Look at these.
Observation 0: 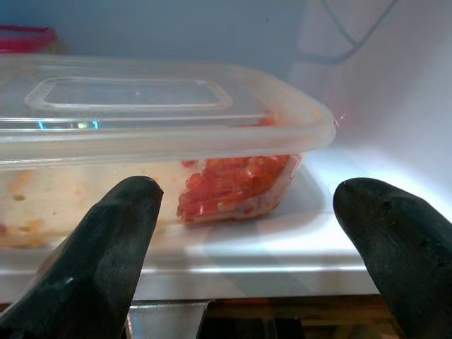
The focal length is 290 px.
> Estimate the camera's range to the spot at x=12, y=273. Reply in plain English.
Along the camera's viewing axis, the spot at x=12, y=273 is 11.5 cm out.
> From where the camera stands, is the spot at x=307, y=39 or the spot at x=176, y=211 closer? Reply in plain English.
From the camera's viewpoint, the closer of the spot at x=307, y=39 and the spot at x=176, y=211 is the spot at x=176, y=211.
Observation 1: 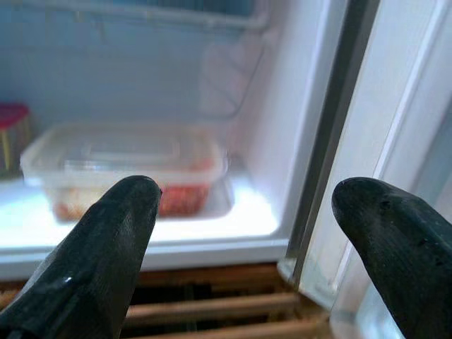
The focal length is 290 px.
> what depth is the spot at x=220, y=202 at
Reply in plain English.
In this image, the depth of the spot at x=220, y=202 is roughly 32.3 cm.
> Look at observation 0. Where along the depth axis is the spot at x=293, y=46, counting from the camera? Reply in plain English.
The spot at x=293, y=46 lies at roughly 27.5 cm from the camera.
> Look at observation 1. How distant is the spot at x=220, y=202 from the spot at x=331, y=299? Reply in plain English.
Between the spot at x=331, y=299 and the spot at x=220, y=202, the distance is 15.0 cm.
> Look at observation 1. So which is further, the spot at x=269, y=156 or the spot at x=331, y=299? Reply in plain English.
Measured from the camera, the farther of the spot at x=269, y=156 and the spot at x=331, y=299 is the spot at x=269, y=156.
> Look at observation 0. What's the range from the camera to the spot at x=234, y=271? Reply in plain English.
The camera is separated from the spot at x=234, y=271 by 12.9 cm.
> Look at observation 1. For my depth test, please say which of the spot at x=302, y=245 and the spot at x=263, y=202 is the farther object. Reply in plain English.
For the spot at x=302, y=245 versus the spot at x=263, y=202, the deeper object is the spot at x=263, y=202.
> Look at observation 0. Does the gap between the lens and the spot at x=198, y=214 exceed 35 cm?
no
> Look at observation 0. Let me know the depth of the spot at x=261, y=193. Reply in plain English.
The range from the camera to the spot at x=261, y=193 is 14.4 cm.
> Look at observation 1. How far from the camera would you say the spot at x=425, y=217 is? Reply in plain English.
As far as I can tell, the spot at x=425, y=217 is 6.6 cm from the camera.
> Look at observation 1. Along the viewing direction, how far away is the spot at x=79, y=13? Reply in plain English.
The distance from the camera to the spot at x=79, y=13 is 33.1 cm.
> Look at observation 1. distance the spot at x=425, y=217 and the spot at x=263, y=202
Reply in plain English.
The 3D distance between the spot at x=425, y=217 and the spot at x=263, y=202 comes to 25.4 cm.
